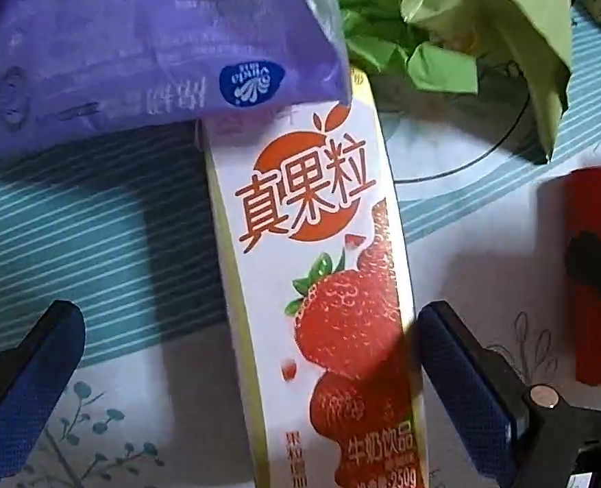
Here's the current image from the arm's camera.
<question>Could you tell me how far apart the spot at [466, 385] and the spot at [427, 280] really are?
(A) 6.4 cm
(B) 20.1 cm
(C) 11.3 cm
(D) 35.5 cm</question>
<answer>A</answer>
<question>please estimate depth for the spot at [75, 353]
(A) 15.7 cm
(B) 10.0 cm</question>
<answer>B</answer>
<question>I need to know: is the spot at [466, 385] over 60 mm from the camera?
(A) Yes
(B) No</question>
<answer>A</answer>
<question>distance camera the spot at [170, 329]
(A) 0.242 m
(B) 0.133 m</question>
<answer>B</answer>
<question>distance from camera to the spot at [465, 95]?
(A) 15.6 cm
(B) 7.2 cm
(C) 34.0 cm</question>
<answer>A</answer>
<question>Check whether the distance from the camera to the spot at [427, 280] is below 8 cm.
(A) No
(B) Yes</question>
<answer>A</answer>
